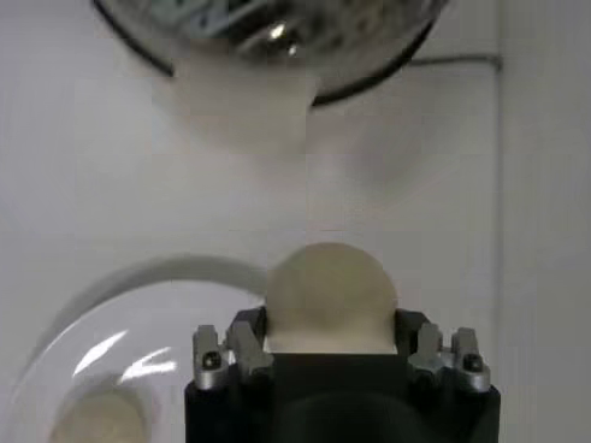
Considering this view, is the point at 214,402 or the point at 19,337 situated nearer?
the point at 214,402

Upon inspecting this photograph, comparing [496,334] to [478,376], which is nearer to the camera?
[478,376]

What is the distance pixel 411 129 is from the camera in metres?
0.458

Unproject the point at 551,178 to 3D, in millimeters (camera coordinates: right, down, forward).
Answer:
(256, -43, 381)

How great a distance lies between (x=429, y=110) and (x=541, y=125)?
12.0cm

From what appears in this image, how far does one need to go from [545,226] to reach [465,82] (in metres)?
0.201

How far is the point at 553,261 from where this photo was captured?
0.369 meters

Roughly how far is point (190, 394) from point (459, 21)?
1.712 feet

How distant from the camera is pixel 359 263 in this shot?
22.0 centimetres

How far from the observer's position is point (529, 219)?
40.9cm

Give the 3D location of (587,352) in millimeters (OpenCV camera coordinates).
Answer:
(246, 110, 318)

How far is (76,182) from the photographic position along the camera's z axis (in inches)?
16.14

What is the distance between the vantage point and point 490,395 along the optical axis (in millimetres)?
143

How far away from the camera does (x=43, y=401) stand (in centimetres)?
36.5

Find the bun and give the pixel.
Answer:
(330, 295)

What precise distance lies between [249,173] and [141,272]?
151 mm

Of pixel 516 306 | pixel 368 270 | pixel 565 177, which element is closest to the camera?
pixel 368 270

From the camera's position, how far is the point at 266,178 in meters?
0.432
